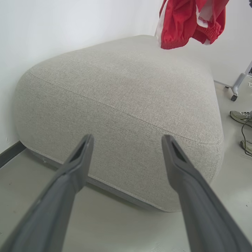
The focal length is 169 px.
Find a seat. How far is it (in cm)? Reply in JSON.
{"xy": [127, 87], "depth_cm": 41.7}
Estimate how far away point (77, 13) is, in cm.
55.5
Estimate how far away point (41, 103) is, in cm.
39.4
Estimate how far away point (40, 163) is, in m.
0.572
